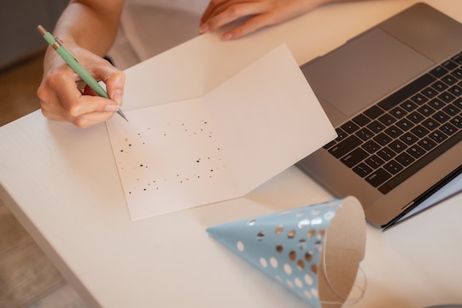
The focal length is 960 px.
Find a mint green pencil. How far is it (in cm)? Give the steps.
Pixel: (74, 64)
Opposite edges: (38, 26), (127, 120)
Size in pixels = √((127 − 38)² + (120 − 26)²) = 129 px
Actual size ≈ 14.5 cm
Depth = focal length × actual size ÷ size in pixels = 960 × 14.5 ÷ 129 = 107.9 cm
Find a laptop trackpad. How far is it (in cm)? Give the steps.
Pixel: (365, 71)
Opposite edges: (312, 86), (421, 54)
Size in pixels = √((421 − 312)² + (86 − 54)²) = 114 px
Actual size ≈ 14.2 cm
Depth = focal length × actual size ÷ size in pixels = 960 × 14.2 ÷ 114 = 119.6 cm
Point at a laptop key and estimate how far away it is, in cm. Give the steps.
Pixel: (406, 91)
Opposite edges: (382, 107), (432, 76)
Size in pixels = √((432 − 382)² + (107 − 76)²) = 59 px
Actual size ≈ 7.2 cm
Depth = focal length × actual size ÷ size in pixels = 960 × 7.2 ÷ 59 = 117.2 cm
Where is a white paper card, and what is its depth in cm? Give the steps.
Pixel: (218, 139)
Opposite edges: (120, 178), (315, 97)
Size in pixels = √((315 − 120)² + (178 − 97)²) = 211 px
Actual size ≈ 24.0 cm
Depth = focal length × actual size ÷ size in pixels = 960 × 24.0 ÷ 211 = 109.2 cm
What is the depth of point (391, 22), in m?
1.279
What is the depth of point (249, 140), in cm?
109.4
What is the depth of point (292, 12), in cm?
126.7
